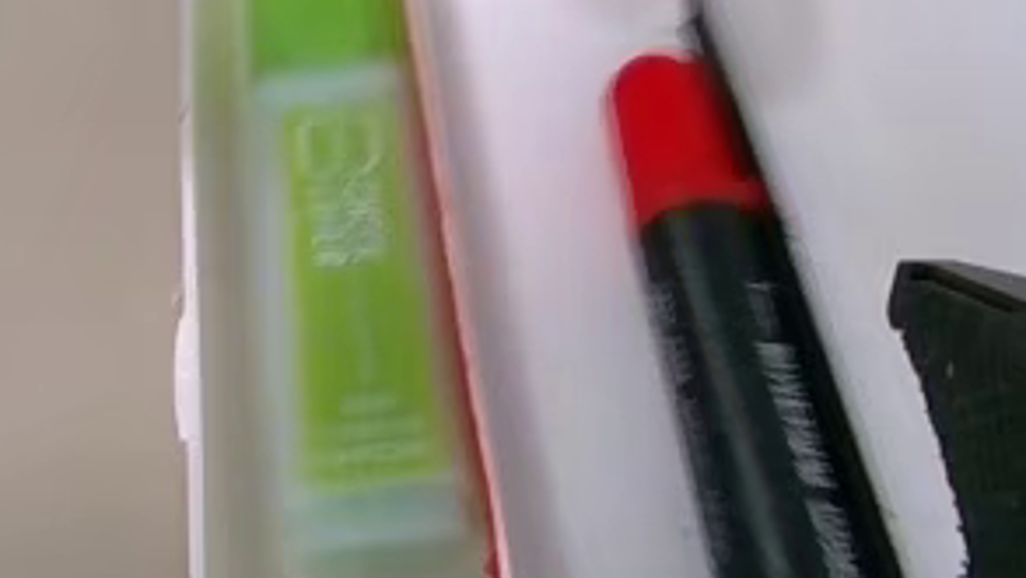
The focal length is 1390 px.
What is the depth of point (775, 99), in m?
0.212
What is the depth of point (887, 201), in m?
0.198
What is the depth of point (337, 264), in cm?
20.5
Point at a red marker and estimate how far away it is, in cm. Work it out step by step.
Pixel: (786, 565)
Edge pixels: (700, 522), (867, 483)
Size in the image = sqrt((867 - 700)^2 + (522 - 483)^2) = 171 px
Physical size ≈ 2.2 cm
Depth = focal length * physical size / size in the image = 1390 * 2.2 / 171 = 17.9 cm
